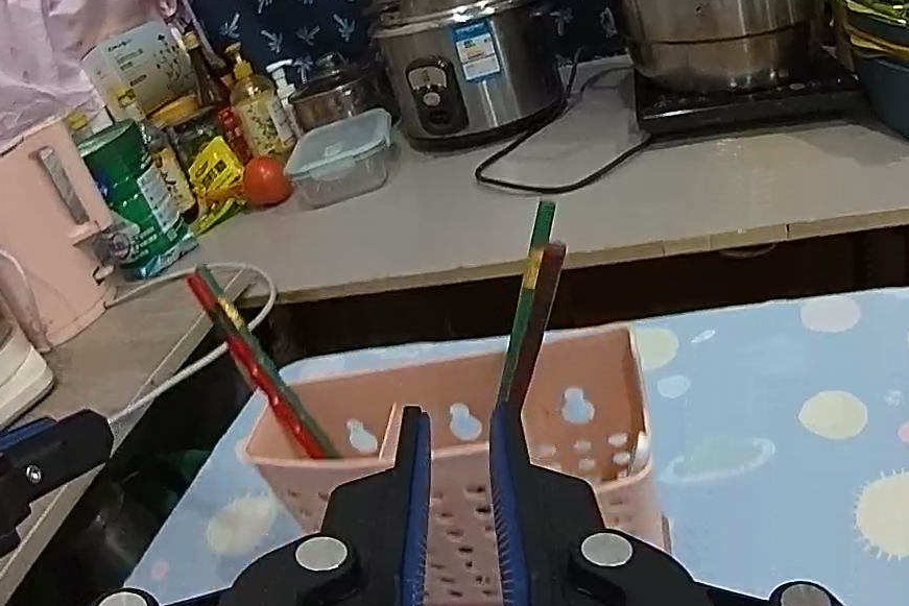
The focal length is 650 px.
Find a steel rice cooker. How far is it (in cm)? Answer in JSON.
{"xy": [460, 26], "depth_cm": 79.4}
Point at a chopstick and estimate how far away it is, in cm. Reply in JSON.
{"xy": [257, 369], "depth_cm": 31.9}
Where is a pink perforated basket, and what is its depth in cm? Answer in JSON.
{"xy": [582, 416], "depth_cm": 31.2}
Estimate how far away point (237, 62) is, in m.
1.016
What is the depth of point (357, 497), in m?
0.094
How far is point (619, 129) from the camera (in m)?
0.802
